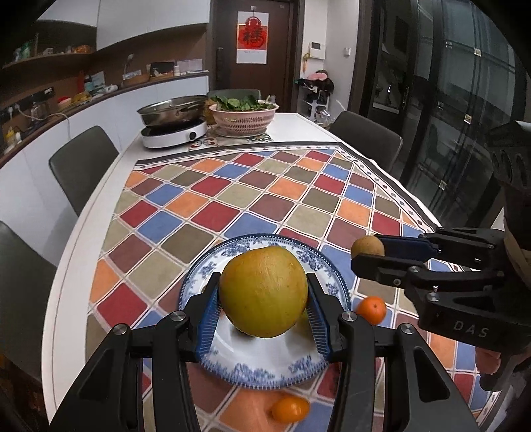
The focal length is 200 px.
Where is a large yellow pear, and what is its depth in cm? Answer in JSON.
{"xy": [264, 291], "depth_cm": 8.2}
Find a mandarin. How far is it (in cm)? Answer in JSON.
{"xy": [372, 310], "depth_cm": 20.8}
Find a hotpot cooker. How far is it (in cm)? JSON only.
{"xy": [173, 131], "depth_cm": 56.1}
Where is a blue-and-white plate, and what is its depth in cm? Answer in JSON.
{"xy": [265, 366], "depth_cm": 18.3}
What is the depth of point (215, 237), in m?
0.33
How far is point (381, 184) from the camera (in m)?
0.49
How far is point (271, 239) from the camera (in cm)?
31.2
